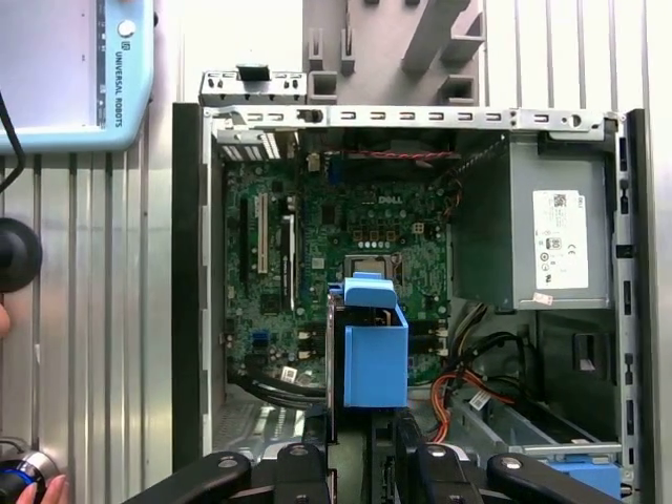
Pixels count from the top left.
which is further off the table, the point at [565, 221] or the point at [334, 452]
The point at [334, 452]
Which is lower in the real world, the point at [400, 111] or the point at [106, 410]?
The point at [106, 410]
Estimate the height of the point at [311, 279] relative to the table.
0.7 inches
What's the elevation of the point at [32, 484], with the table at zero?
1.0 inches
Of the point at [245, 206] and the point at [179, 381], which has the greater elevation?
The point at [179, 381]
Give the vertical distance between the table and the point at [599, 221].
6.2 inches
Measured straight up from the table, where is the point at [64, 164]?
0.0 inches
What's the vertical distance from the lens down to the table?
18.7 inches
